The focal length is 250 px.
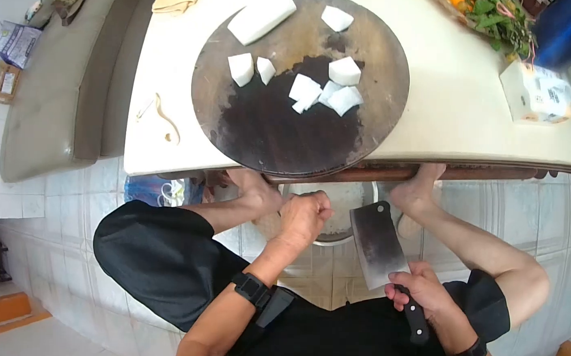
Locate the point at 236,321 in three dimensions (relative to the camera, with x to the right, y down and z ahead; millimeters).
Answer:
(-70, 203, 306)

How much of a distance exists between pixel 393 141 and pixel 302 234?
0.20 m

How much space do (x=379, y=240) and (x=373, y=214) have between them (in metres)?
0.06

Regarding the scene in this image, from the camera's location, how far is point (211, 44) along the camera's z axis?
345 mm

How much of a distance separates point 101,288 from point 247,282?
3.628 ft

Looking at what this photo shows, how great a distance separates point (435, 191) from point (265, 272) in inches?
25.03

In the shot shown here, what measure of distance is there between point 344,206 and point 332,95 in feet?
1.60

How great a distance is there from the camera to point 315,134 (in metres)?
0.30

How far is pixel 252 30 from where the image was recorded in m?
0.30

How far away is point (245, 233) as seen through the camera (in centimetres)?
81.5

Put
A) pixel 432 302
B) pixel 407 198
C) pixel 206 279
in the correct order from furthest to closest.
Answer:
pixel 407 198, pixel 206 279, pixel 432 302

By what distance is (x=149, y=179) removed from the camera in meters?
0.74

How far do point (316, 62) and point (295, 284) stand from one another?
0.68 m

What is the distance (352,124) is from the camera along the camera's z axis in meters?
0.29

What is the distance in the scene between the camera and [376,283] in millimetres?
369

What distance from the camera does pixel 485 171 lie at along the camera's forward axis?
586 millimetres

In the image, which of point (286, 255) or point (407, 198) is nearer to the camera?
point (286, 255)

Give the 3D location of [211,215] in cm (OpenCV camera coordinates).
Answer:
(-14.9, 7.4, 48.4)

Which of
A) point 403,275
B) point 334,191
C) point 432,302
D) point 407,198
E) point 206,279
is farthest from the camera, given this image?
point 334,191

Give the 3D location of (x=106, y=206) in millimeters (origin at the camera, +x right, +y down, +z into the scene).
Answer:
(-845, 119, 956)

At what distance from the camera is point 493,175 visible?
1.913 ft

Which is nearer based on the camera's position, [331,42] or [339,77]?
[339,77]

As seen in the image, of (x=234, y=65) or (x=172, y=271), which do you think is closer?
(x=234, y=65)
